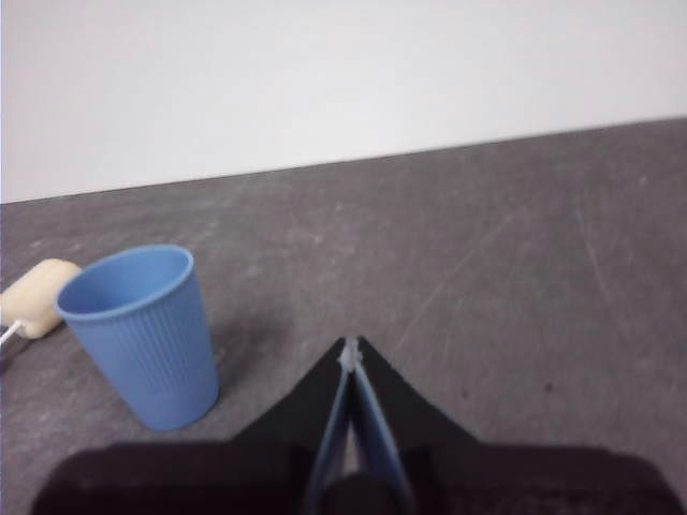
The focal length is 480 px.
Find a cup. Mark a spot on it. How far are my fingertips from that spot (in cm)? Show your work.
Where the fingertips would meet: at (351, 349), depth ≈ 13.4 cm
Cup: at (132, 308), depth ≈ 26.3 cm
Ahead = object depth - fingertip depth = 26.3 - 13.4 = 12.9 cm
Right of the fingertips ≈ -11.9 cm
Down from the fingertips ≈ 0.3 cm
Straight-line distance = √(ahead² + right² + down²) = √(12.9² + (-11.9)² + 0.3²) = 17.6 cm
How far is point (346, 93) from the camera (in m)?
0.715
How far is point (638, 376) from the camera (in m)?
0.301
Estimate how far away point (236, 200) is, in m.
0.686
